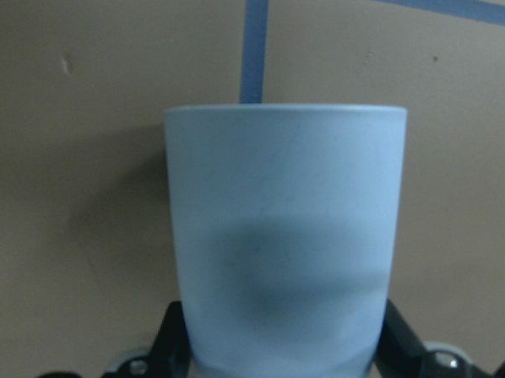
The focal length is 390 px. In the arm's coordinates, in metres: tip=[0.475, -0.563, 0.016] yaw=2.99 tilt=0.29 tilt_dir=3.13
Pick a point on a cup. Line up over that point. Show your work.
Cup: at (285, 188)
Going straight down, the gripper lands at: (262, 299)
Gap right in the image: about -0.019 m, ignoring height (the point only appears right of the landing spot because of the viewpoint)
Gap up in the image: about 0.059 m
Image right, in the arm's axes = (cos(yaw), sin(yaw)) = (cos(2.99), sin(2.99)) = (-0.989, 0.151)
Image up, in the arm's axes = (-sin(yaw), cos(yaw)) = (-0.151, -0.989)
Move = gap right * image right + gap up * image up = -0.019 * (-0.989, 0.151) + 0.059 * (-0.151, -0.989) = (0.010, -0.061) m
Goal = tip + move = (0.475, -0.563) + (0.010, -0.061) = (0.485, -0.624) m
Length of the move = sqrt(0.010^2 + (-0.061)^2) = 0.062 m
Lined up before moving (within 0.02 m)? 0.062 >= 0.02, so no
